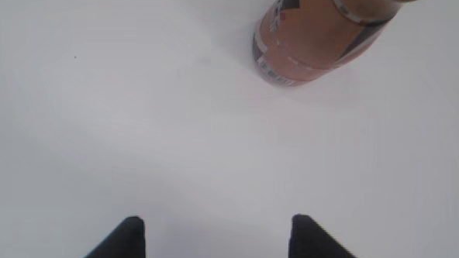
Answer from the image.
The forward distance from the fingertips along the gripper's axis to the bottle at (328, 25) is 9.1 cm.
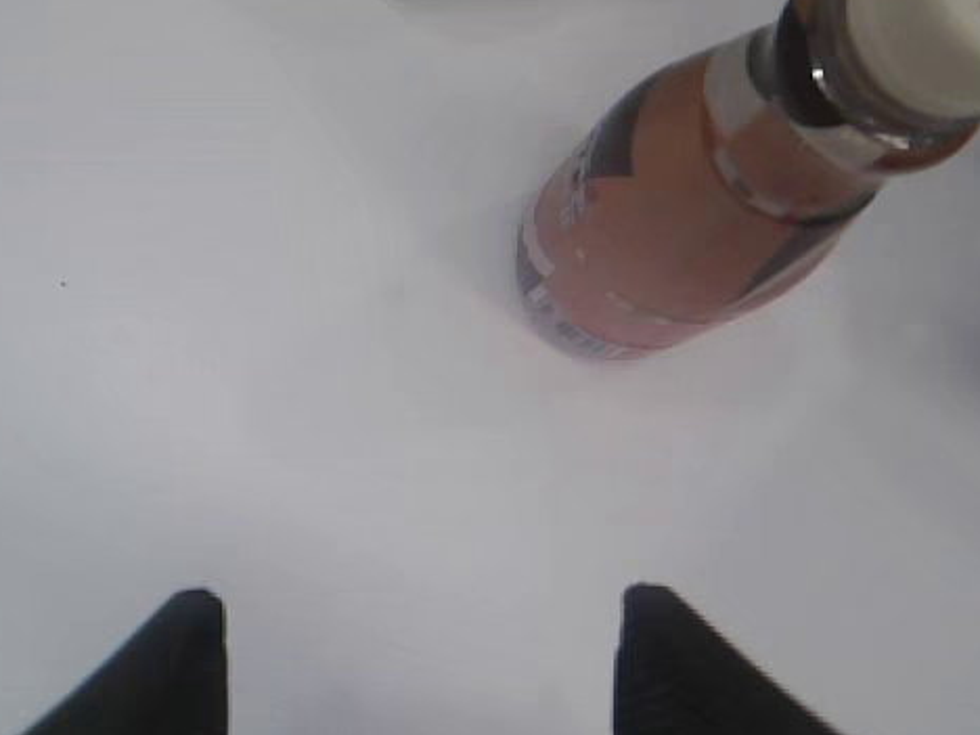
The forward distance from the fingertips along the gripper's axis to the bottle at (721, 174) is 8.9 cm.
